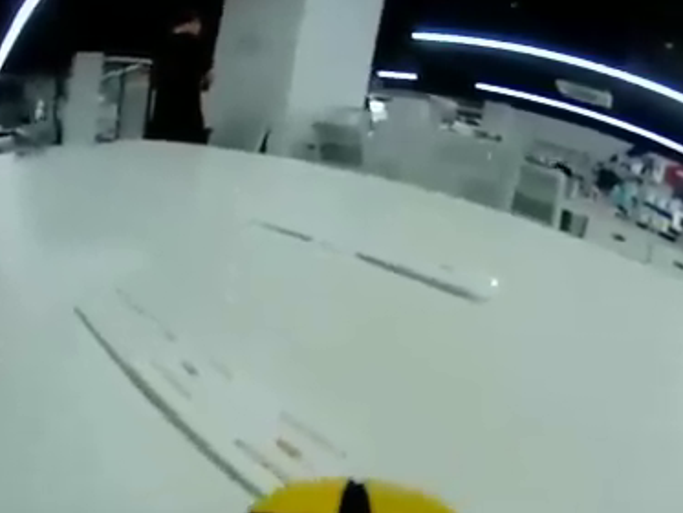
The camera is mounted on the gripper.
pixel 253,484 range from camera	0.108 metres
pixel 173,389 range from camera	0.144 metres
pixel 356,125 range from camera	2.460 metres
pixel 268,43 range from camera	2.669 metres
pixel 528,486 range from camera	0.118 metres
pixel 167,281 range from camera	0.241 metres
